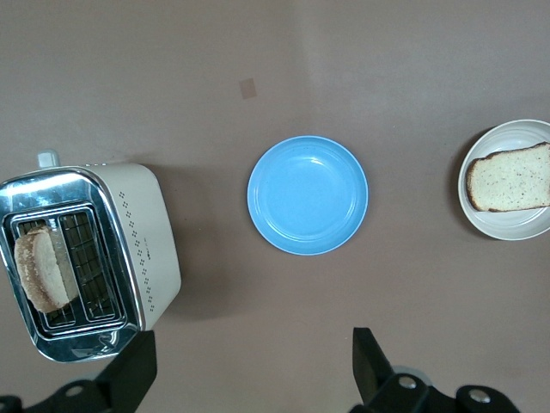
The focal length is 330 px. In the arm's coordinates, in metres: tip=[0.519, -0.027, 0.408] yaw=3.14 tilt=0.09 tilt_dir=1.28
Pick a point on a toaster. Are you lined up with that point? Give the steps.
Toaster: pixel (104, 211)
Where the gripper would land: (278, 204)
Error right in the picture ≈ -0.204 m
Error up in the picture ≈ 0.024 m (measured parallel to the ground, though from here the point appears below the landing spot)
Picture right, in the arm's axes = (cos(yaw), sin(yaw)) = (cos(3.14), sin(3.14)) = (-1.000, 0.002)
Picture up, in the arm's axes = (-sin(yaw), cos(yaw)) = (-0.002, -1.000)
Move = error right × picture right + error up × picture up = -0.204 × (-1.000, 0.002) + 0.024 × (-0.002, -1.000) = (0.204, -0.024) m
Target = tip + move = (0.519, -0.027) + (0.204, -0.024) = (0.723, -0.051) m
Length of the move = √(0.204² + (-0.024)²) = 0.205 m
Lined up (within 0.02 m)? 0.205 ≥ 0.02, so no
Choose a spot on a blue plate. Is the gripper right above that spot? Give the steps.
Blue plate: pixel (308, 188)
Where the gripper would land: (278, 204)
Error right in the picture ≈ 0.051 m
Error up in the picture ≈ 0.025 m
Picture right, in the arm's axes = (cos(yaw), sin(yaw)) = (cos(3.14), sin(3.14)) = (-1.000, 0.002)
Picture up, in the arm's axes = (-sin(yaw), cos(yaw)) = (-0.002, -1.000)
Move = error right × picture right + error up × picture up = 0.051 × (-1.000, 0.002) + 0.025 × (-0.002, -1.000) = (-0.051, -0.025) m
Target = tip + move = (0.519, -0.027) + (-0.051, -0.025) = (0.468, -0.052) m
Length of the move = √((-0.051)² + (-0.025)²) = 0.057 m
Lined up (within 0.02 m)? 0.057 ≥ 0.02, so no
